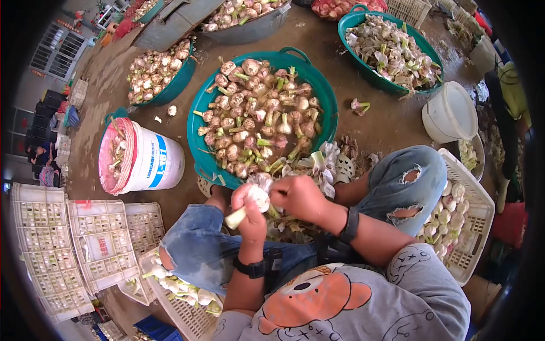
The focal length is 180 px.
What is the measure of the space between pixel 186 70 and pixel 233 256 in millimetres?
873

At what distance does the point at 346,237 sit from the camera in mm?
273

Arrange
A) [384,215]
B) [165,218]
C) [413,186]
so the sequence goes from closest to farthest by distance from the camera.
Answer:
[413,186], [384,215], [165,218]

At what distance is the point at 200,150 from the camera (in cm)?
61.9

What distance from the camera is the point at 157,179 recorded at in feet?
2.11

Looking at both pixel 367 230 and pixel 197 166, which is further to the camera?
pixel 197 166

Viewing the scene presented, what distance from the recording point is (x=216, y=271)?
340mm

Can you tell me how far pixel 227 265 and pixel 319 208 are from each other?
25.0 cm

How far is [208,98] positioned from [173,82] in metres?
0.28

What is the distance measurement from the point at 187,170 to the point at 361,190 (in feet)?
2.46

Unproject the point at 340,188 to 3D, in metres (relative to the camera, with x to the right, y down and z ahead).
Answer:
(0.232, 0.053, 0.535)

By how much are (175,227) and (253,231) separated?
0.782 feet

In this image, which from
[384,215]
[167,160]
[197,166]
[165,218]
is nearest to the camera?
[384,215]

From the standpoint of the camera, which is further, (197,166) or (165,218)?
(165,218)

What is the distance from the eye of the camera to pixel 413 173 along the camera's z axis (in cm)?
25.5

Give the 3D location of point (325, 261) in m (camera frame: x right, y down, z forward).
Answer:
(0.110, 0.175, 0.299)

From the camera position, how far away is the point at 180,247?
335mm

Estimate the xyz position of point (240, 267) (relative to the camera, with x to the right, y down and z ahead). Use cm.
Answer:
(-6.1, 19.8, 32.2)

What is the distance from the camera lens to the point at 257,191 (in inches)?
12.35

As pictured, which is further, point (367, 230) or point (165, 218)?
point (165, 218)

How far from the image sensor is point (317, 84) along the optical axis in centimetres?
56.6

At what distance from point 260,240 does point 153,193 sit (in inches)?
33.09

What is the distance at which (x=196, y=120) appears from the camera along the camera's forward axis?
63.7cm
